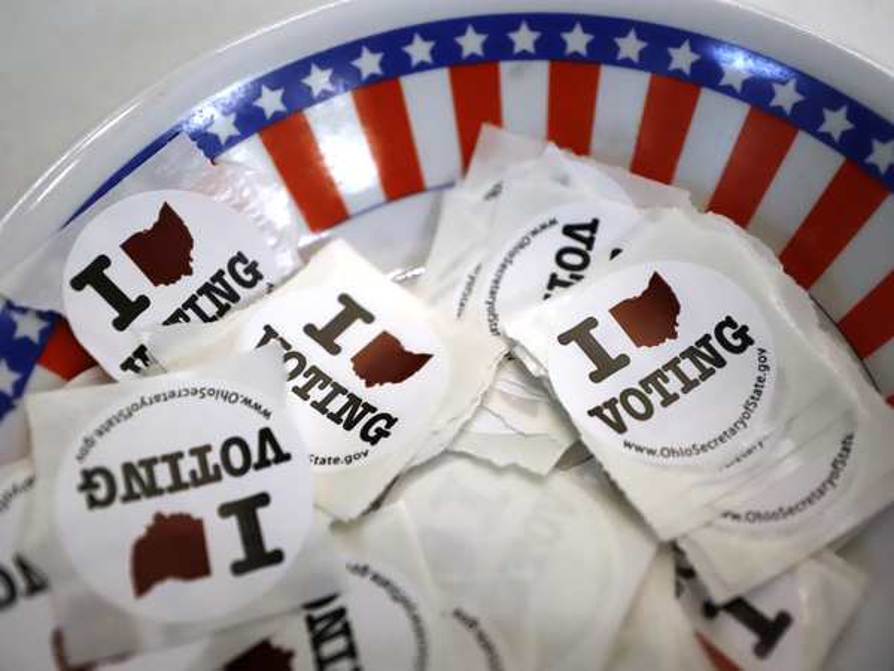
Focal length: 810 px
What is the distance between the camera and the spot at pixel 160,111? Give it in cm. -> 16.3 cm
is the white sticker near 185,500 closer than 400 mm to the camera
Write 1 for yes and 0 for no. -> 1
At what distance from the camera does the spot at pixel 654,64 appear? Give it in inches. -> 6.9 in
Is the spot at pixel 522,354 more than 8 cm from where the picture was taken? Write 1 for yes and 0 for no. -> 1
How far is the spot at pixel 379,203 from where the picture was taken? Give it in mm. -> 198 mm
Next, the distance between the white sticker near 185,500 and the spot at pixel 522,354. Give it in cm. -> 7.3 cm
